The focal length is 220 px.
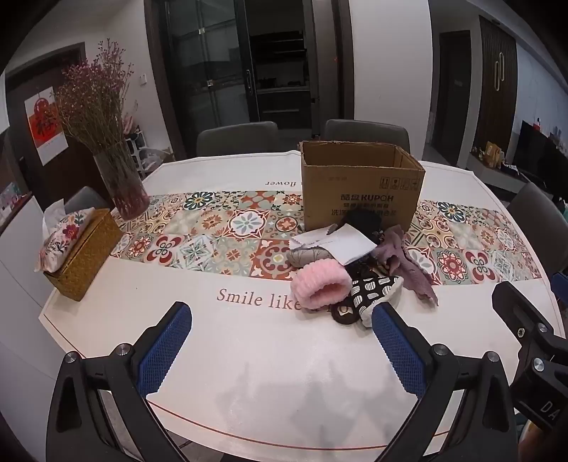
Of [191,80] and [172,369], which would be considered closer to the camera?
[172,369]

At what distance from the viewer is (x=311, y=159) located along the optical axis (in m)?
0.48

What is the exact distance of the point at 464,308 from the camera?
0.28m

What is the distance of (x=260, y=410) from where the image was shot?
0.23m

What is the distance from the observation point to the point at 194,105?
5.014ft

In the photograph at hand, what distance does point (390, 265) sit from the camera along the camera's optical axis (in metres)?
0.35

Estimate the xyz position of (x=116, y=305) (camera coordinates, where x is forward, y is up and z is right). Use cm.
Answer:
(35.7, -13.6, -35.5)

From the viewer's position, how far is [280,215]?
0.51 metres

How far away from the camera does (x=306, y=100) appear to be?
114.43 inches

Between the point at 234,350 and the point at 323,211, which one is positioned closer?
the point at 234,350

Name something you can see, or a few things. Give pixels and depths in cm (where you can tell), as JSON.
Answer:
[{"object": "woven tissue box", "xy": [85, 252]}, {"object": "fluffy pink band", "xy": [320, 284]}, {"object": "white folded cloth", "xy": [341, 245], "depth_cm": 35.7}]

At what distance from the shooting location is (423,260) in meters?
0.37

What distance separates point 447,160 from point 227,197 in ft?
11.36

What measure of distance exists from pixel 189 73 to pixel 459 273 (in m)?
2.09

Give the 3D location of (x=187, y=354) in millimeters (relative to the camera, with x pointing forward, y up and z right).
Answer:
(289, -178, -149)

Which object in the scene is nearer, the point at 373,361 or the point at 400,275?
the point at 373,361

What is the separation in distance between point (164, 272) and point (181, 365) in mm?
209

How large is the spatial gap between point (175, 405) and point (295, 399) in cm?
17.9
